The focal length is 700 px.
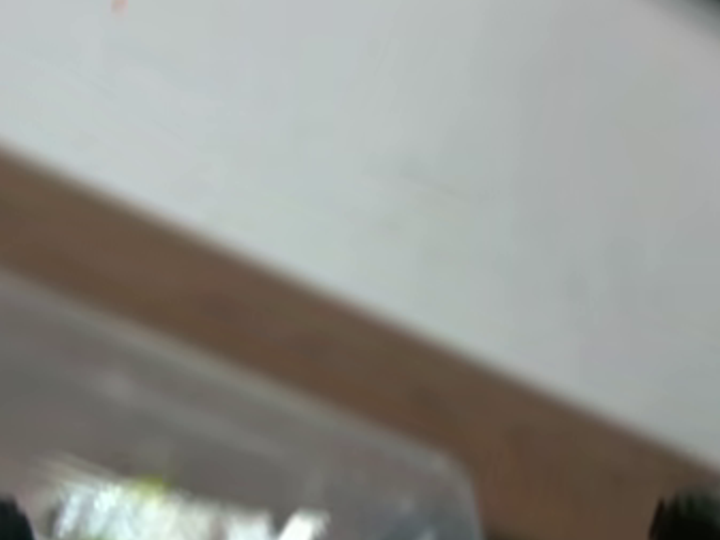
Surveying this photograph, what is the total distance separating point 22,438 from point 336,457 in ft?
0.554

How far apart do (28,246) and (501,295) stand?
16.58 inches

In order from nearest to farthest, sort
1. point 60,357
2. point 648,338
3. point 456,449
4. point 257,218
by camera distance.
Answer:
point 60,357
point 456,449
point 257,218
point 648,338

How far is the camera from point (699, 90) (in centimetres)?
59.1

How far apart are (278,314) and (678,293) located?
15.01 inches

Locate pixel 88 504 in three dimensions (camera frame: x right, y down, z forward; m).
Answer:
(-0.134, 0.116, 0.334)

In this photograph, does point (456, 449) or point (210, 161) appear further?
point (210, 161)

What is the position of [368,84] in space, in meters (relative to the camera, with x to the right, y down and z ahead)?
(0.007, -0.158, 0.595)

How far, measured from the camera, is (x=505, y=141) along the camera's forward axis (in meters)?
0.614

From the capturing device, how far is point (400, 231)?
0.651m

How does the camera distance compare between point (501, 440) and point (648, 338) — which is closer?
point (501, 440)

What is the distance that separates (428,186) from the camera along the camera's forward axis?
0.632 m

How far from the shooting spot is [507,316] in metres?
0.686

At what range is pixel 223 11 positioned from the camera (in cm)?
57.4

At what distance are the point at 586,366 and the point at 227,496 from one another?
0.449 m

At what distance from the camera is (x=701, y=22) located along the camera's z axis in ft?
1.867

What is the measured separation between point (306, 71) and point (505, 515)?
1.282 feet

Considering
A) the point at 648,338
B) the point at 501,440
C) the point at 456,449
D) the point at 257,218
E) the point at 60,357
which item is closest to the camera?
the point at 60,357

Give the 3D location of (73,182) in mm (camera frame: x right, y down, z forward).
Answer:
(-263, -80, 630)

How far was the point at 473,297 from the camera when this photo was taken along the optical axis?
0.679 m

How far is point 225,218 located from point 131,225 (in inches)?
3.38

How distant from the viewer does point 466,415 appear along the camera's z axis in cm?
60.8
